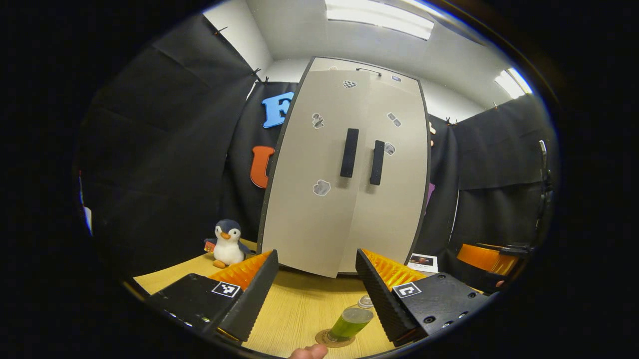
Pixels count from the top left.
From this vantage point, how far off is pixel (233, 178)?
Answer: 66.6 cm
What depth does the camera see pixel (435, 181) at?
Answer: 52.5 cm
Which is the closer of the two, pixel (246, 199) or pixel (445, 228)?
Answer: pixel (445, 228)
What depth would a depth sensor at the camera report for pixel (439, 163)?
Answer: 50.1 cm
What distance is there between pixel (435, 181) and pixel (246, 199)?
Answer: 81.0 cm
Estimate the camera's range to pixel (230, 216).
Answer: 65.0 cm
